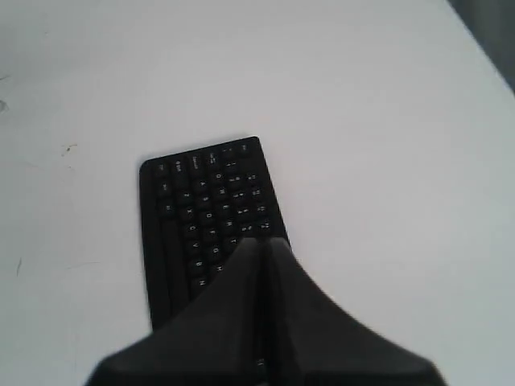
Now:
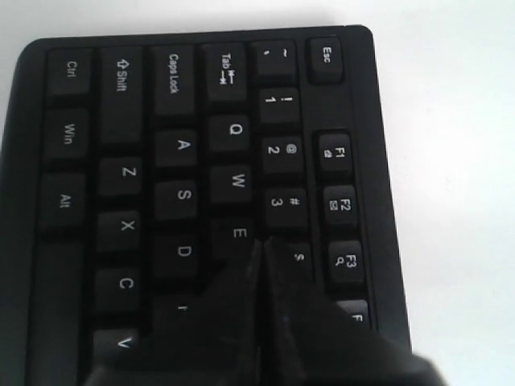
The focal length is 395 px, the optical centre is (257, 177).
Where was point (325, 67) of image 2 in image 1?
[244, 152]
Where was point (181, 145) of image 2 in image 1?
[202, 184]
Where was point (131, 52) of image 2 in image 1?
[179, 158]
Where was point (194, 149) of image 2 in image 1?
[206, 184]
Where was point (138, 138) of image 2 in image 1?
[187, 184]
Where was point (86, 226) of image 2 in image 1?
[176, 214]
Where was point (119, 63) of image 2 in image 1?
[176, 162]
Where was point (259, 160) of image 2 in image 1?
[227, 183]
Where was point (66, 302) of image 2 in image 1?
[174, 237]
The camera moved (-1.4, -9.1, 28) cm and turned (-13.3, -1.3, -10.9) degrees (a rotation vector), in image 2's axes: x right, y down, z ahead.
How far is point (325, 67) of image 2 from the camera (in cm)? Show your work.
Match in image 1: (244, 152)
Lens distortion: small
Without the rotation = (244, 152) rotated by (13.3, 1.3, 10.9) degrees = (267, 56)
Parallax in x = 267 - 325 = -58 px
Pixels from centre = 267 - 257 = 10 px
Depth = (focal length * move right - pixels from centre * move ahead) / parallax = (395 * (-1.4) - 10 * 28) / (-58) = (-553 - 280) / (-58) = -833 / (-58) = 14.4 cm
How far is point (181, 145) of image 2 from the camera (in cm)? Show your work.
Match in image 1: (202, 184)
Lens distortion: small
Without the rotation = (202, 184) rotated by (13.3, 1.3, 10.9) degrees = (218, 82)
Parallax in y = 82 - 145 = -63 px
Pixels from centre = 82 - 177 = -95 px
Depth = (focal length * move down - pixels from centre * move ahead) / parallax = (395 * (-9.1) - (-95) * 28) / (-63) = (-3594.5 - (-2660)) / (-63) = -934.5 / (-63) = 14.8 cm
